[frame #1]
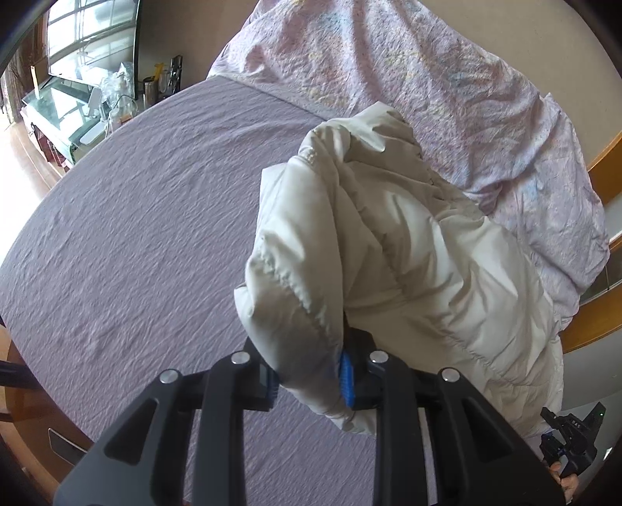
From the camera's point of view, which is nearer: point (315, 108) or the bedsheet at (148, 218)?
bedsheet at (148, 218)

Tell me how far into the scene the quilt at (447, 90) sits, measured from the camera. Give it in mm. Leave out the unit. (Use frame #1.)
254

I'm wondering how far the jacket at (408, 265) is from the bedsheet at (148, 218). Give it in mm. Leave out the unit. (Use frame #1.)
215

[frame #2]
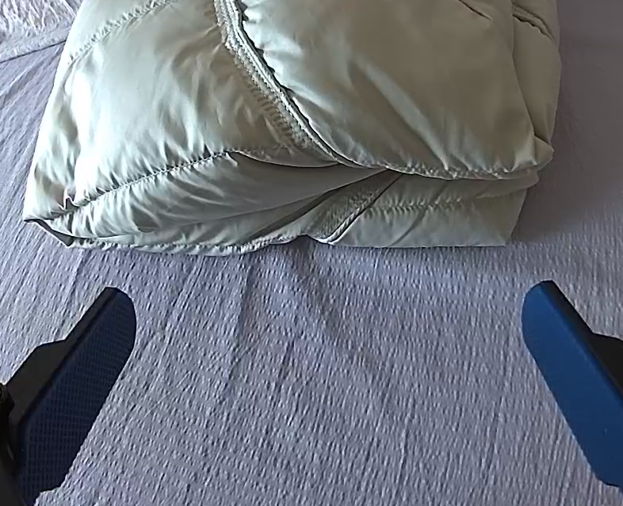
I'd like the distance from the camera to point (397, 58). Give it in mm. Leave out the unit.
152

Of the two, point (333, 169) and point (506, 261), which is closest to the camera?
point (333, 169)

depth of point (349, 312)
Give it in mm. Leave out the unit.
222

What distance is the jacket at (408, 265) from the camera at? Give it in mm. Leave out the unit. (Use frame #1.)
158

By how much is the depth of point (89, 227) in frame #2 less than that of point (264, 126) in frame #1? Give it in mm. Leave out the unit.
43

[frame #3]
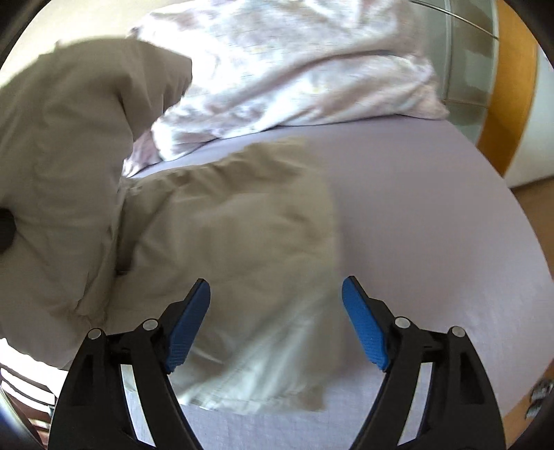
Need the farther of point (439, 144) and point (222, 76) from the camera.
point (222, 76)

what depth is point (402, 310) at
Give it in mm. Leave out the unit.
127

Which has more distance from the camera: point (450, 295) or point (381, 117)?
point (381, 117)

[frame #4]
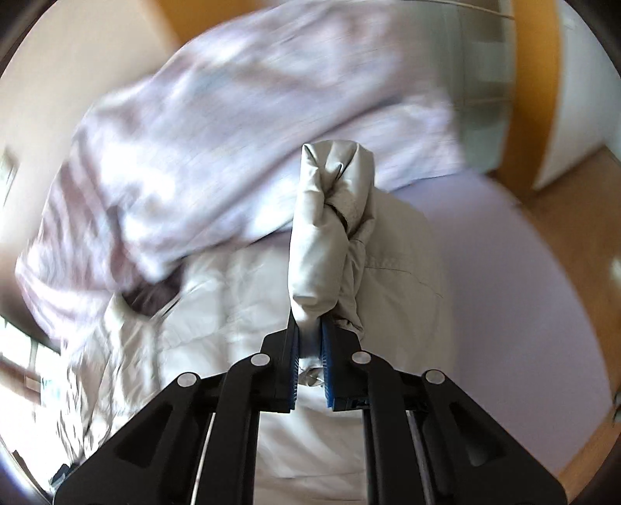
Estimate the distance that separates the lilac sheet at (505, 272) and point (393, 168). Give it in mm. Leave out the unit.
193

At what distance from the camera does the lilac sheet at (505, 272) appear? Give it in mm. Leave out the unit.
202

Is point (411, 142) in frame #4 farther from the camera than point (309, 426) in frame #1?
yes

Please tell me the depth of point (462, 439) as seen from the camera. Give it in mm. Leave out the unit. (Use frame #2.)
182

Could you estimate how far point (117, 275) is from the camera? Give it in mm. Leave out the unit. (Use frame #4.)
334

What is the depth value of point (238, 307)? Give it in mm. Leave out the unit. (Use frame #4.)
288

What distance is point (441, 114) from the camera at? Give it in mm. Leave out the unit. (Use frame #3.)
274

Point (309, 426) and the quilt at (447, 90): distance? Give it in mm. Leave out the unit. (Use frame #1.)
451

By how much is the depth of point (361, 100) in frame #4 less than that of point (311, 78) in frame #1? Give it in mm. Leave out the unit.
59

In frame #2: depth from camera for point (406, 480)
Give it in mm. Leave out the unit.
180

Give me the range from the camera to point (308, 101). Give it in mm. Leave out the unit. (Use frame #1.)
321

